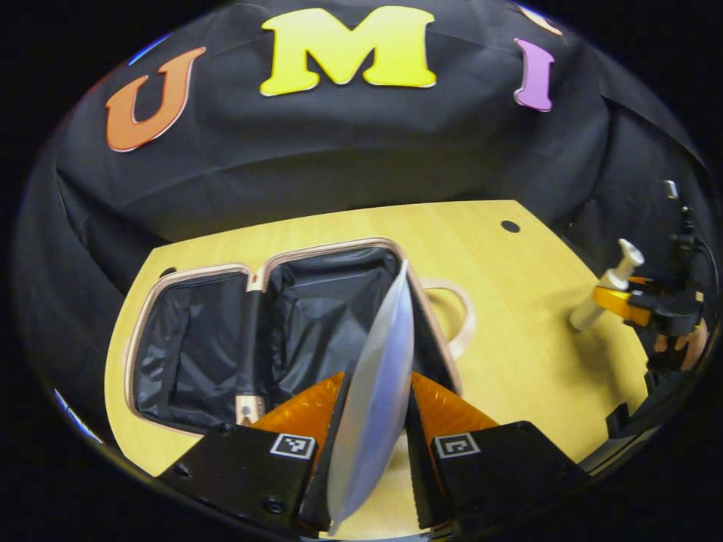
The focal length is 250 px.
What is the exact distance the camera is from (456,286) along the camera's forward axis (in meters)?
0.316

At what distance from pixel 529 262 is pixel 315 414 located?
52.8cm

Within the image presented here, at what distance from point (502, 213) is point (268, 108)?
654 mm

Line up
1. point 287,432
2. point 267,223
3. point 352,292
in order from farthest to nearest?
point 267,223, point 352,292, point 287,432

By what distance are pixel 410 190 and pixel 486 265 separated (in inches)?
11.25

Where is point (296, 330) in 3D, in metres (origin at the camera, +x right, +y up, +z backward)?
(-0.097, -0.100, -0.333)

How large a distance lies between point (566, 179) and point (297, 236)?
0.948 meters

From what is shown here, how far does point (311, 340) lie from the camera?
0.320 m

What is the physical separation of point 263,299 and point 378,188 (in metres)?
0.397

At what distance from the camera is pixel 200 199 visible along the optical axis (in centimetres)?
43.3

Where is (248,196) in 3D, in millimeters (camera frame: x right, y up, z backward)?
(-256, 190, -471)

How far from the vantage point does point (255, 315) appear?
28.2cm

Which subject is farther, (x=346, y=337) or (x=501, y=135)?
(x=501, y=135)

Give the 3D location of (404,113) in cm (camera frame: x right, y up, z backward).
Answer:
(8.0, 37.0, -38.4)

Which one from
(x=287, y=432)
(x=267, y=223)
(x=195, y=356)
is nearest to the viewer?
(x=287, y=432)

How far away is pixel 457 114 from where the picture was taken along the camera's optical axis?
39.9cm

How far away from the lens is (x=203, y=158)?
0.365 metres

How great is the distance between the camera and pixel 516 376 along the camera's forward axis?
260 millimetres

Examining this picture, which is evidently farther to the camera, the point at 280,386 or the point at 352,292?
the point at 352,292

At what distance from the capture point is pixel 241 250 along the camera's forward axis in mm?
480

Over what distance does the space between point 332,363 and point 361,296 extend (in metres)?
0.131

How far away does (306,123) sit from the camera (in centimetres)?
36.5

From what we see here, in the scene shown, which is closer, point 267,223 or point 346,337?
point 346,337
